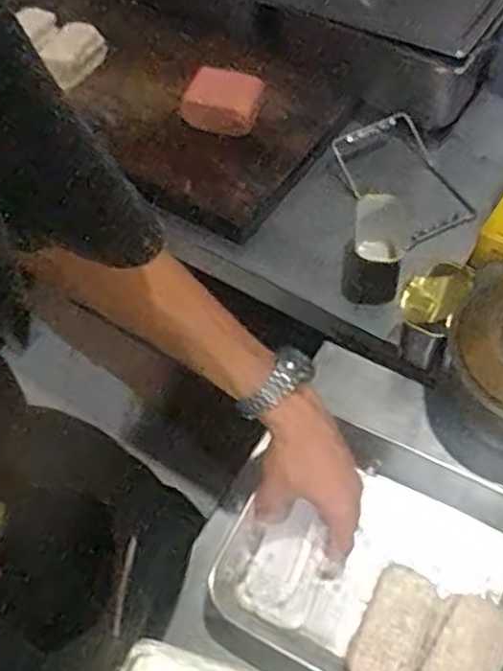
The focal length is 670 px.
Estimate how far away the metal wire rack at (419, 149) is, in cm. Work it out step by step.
Opposite edges: (356, 127), (435, 238)
Actual size ≈ 18.1 cm
Size in pixels = √((435 - 356)² + (238 - 127)²) = 136 px
Depth = focal length · actual size / size in pixels = 670 · 18.1 / 136 = 89.2 cm
